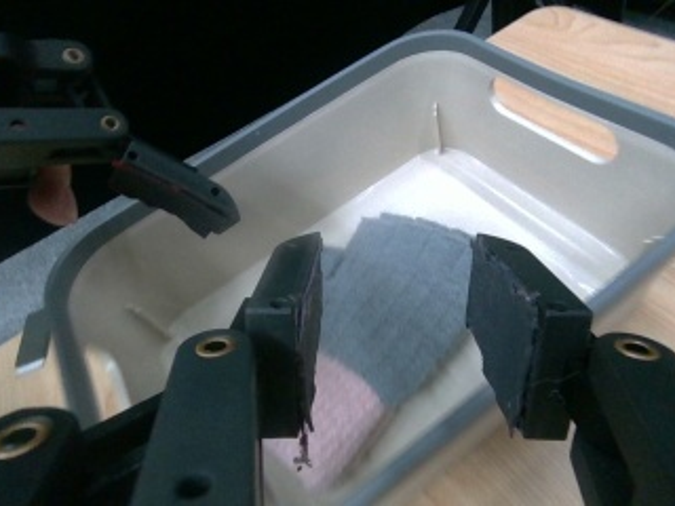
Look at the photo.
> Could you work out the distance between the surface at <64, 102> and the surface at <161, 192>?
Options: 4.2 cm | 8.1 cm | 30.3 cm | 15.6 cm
4.2 cm
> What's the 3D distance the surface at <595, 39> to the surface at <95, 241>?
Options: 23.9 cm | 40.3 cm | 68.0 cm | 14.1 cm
40.3 cm
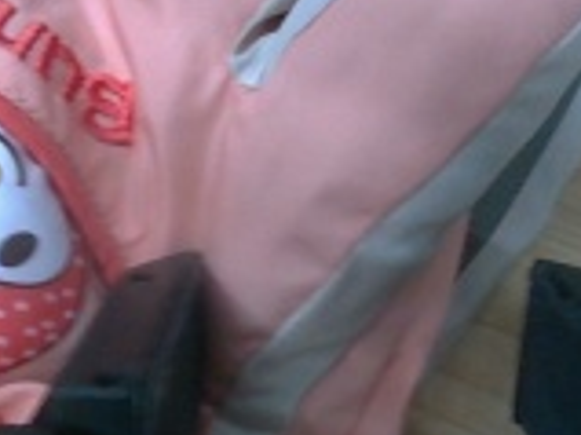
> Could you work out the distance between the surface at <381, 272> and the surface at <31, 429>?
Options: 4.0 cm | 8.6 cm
4.0 cm
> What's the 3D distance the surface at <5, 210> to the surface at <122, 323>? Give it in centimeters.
2.0 cm
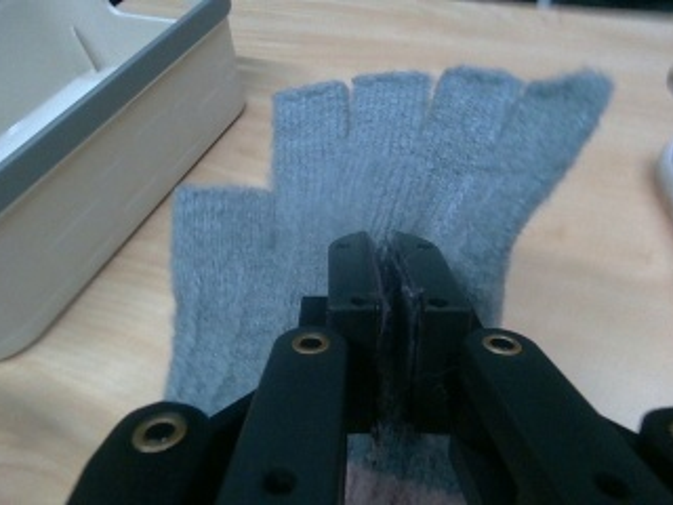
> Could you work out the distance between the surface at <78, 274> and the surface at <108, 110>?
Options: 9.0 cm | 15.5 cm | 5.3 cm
9.0 cm
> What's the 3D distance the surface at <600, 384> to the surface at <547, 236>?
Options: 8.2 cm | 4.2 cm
8.2 cm
